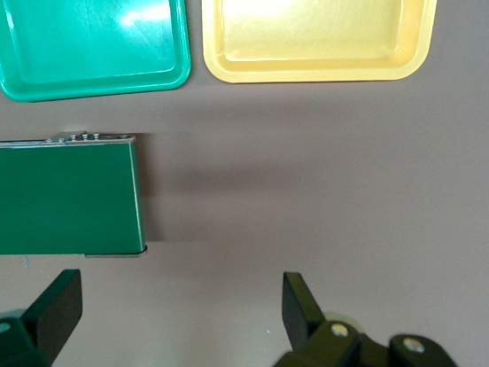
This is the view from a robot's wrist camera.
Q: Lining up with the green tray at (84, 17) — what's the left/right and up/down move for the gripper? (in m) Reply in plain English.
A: Getting the TCP in line with the green tray at (84, 17) takes 0.143m left and 0.203m up.
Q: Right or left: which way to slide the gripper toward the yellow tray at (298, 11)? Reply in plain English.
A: Relative to my fingers, the yellow tray at (298, 11) is on my right.
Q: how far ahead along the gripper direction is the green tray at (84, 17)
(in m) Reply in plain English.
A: Along the tool axis, the green tray at (84, 17) sits beyond the tool tip by 0.296m.
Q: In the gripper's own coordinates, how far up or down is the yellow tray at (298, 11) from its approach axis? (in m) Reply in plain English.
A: Relative to where the jaws point in the wrist view, the yellow tray at (298, 11) is 0.205m up.
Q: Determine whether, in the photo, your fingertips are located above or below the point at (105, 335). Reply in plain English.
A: In the photo, the fingertips are above the point at (105, 335).
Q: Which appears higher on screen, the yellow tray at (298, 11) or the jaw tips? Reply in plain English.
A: The yellow tray at (298, 11) is higher in the image.
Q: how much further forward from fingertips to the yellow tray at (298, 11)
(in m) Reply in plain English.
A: Counting only the direction the gripper points, the yellow tray at (298, 11) is ahead of the jaw tips by 0.278m.
